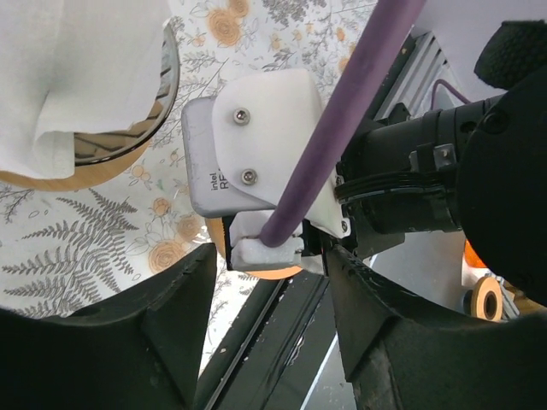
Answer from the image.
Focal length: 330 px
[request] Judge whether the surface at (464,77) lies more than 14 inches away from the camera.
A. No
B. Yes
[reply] B. Yes
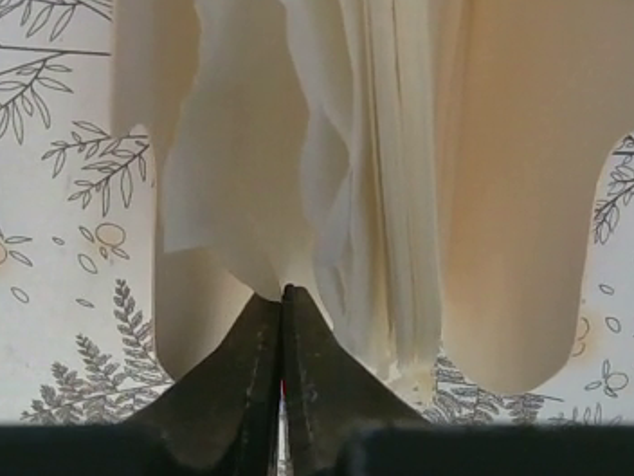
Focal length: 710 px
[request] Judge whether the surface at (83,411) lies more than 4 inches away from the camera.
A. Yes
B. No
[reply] A. Yes
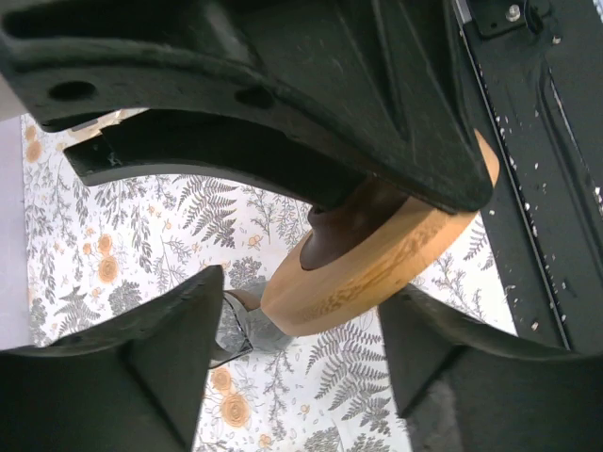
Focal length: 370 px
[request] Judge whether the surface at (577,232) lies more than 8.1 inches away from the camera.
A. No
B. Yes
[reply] B. Yes
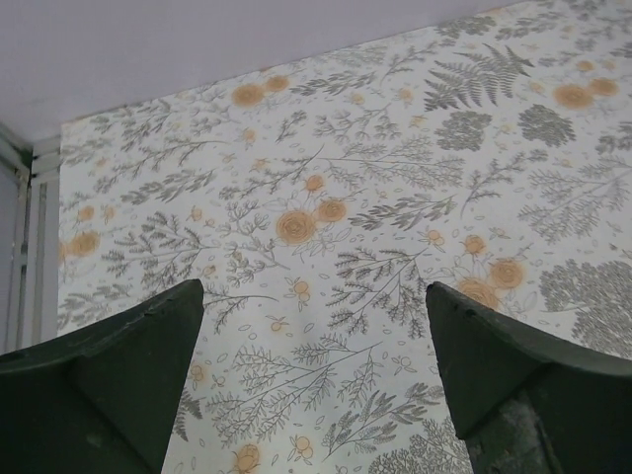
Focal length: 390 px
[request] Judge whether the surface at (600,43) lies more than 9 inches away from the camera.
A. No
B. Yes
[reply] B. Yes
